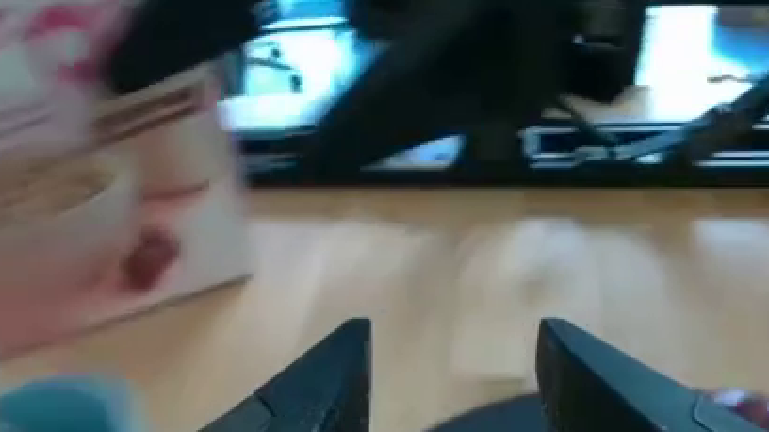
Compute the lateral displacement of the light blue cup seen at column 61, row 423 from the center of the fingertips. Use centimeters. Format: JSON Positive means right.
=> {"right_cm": -14.6}
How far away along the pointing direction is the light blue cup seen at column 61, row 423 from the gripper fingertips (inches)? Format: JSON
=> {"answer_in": 4.2}
